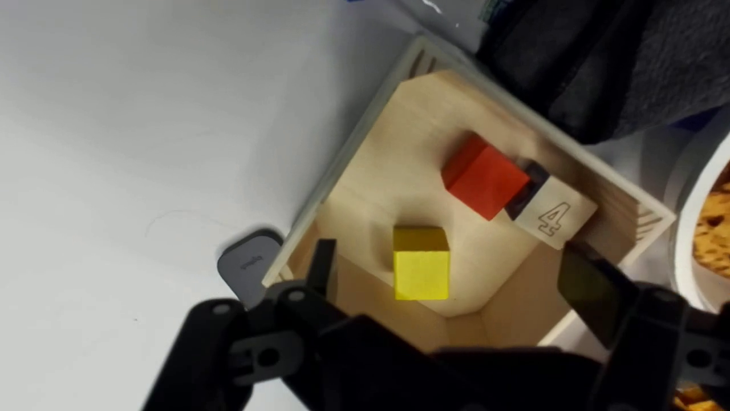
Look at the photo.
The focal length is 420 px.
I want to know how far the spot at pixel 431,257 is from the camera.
8.7 inches
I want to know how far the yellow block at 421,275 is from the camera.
8.8 inches
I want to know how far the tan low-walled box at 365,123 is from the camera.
7.4 inches
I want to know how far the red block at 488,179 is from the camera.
8.1 inches
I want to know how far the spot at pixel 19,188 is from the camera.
9.9 inches
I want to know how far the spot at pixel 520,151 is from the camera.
9.0 inches
